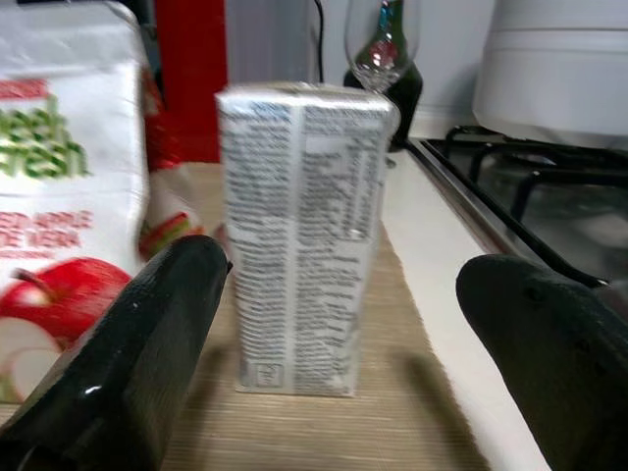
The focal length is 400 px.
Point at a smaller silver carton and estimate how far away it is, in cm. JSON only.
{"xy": [299, 235], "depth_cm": 11.2}
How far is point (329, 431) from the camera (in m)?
0.120
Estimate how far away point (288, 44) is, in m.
0.374
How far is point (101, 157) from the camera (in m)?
0.116
